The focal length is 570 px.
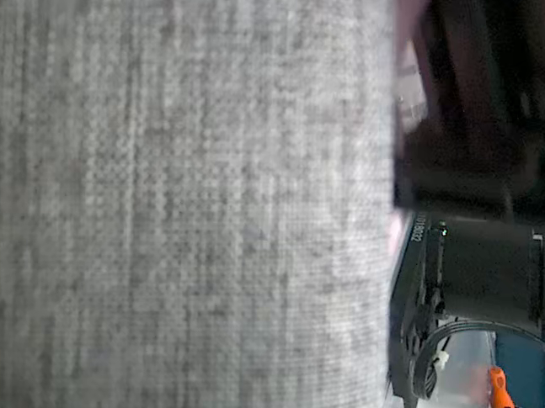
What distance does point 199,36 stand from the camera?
2.20 inches

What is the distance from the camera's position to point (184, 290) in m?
0.059

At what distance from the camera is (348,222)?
2.61 inches

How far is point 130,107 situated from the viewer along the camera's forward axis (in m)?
0.055

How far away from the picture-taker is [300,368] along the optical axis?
65 millimetres

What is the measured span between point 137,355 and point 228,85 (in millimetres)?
27

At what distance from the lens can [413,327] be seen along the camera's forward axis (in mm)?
406

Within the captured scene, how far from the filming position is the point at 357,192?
0.218ft

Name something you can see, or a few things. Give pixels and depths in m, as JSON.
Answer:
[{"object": "eyeglass case", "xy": [141, 145], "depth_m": 0.056}]

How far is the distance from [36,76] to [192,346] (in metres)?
0.030

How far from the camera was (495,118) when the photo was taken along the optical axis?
11.1 centimetres

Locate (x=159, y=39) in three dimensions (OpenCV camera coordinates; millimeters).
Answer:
(-11, -16, 55)

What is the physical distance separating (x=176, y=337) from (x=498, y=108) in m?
0.075

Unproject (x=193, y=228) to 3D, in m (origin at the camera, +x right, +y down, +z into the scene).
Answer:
(-0.008, 0.002, 0.058)
